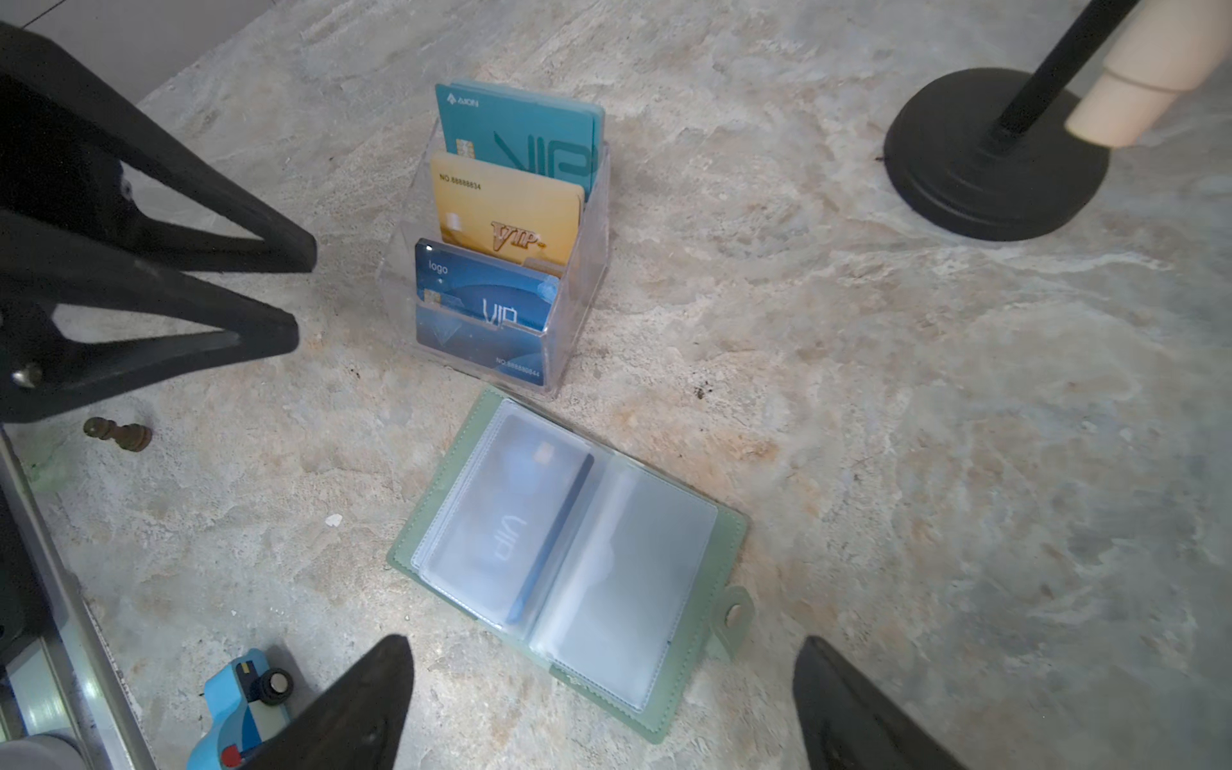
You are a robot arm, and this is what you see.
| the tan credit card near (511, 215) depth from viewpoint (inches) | 8.9 |
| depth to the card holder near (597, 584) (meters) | 0.213 |
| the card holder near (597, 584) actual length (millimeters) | 174 |
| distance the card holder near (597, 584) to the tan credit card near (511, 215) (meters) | 0.182 |
